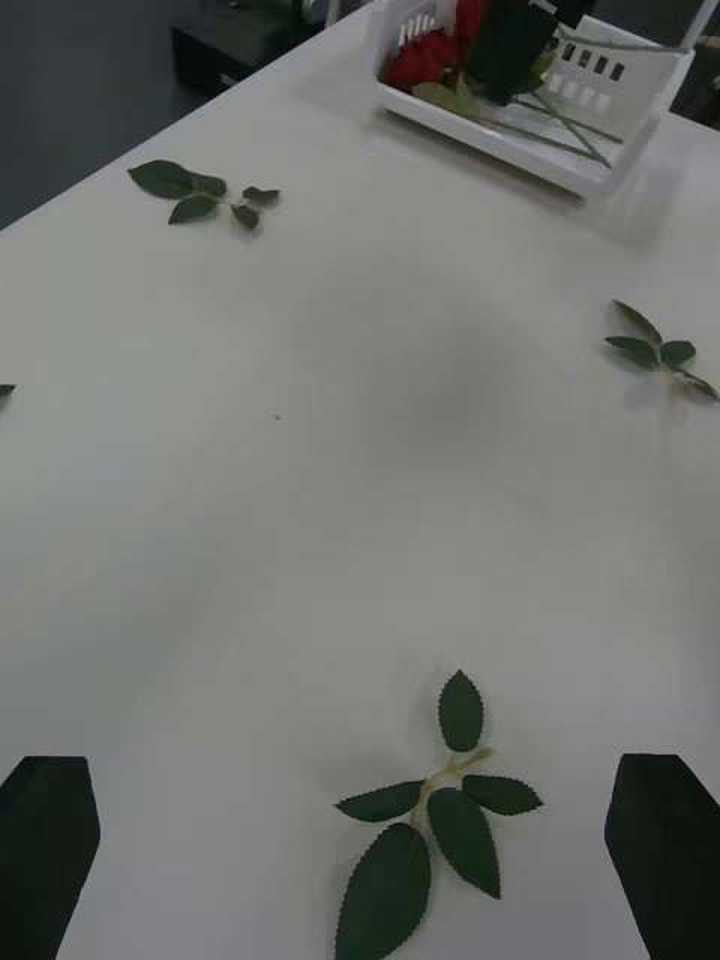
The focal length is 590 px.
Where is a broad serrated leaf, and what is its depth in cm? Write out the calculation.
Location: (389, 894)
Edge pixels: (348, 884), (425, 908)
Apparent span = √((425 − 348)² + (908 − 884)²) = 81 px
True span ≈ 4.3 cm
Depth = focal length × true span / apparent span = 590 × 4.3 / 81 = 31.3 cm
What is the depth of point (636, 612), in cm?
43.2
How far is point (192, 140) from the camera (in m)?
0.674
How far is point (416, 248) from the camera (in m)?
0.631
